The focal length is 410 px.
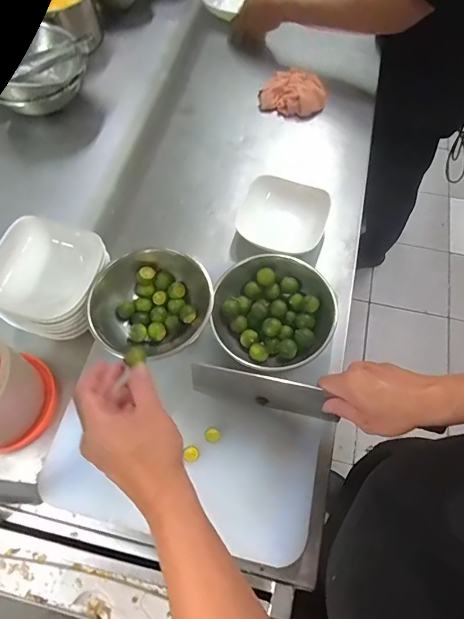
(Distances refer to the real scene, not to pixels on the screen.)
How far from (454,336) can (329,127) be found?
1.066 meters

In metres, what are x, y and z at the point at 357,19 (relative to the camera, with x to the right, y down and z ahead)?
(0.250, -0.576, 0.788)

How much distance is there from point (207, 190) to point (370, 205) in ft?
2.781

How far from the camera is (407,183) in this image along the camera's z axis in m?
1.294

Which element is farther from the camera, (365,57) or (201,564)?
(365,57)

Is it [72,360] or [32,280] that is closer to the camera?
[32,280]

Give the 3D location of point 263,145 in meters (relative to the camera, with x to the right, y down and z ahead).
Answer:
(0.066, -0.344, 0.843)

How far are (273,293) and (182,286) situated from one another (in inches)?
5.43

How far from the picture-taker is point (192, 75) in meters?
0.865

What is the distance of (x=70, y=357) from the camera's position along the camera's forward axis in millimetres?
705

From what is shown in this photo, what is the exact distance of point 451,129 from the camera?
3.458 feet

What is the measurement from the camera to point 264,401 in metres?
0.554

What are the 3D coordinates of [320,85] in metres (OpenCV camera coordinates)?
(0.186, -0.469, 0.836)

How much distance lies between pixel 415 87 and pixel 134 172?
2.475 ft

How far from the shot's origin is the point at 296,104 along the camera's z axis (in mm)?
838

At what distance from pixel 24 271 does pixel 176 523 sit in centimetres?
40.4

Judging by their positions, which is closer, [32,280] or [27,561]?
[32,280]

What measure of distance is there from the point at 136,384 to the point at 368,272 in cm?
138.9

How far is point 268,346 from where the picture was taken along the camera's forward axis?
1.883 ft

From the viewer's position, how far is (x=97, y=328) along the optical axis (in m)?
0.552

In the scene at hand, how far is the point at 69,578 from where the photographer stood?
0.651 m

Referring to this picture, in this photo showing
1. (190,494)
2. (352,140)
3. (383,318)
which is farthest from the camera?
(383,318)

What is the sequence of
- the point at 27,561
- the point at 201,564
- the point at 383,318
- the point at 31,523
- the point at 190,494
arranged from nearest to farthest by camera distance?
the point at 201,564, the point at 190,494, the point at 31,523, the point at 27,561, the point at 383,318
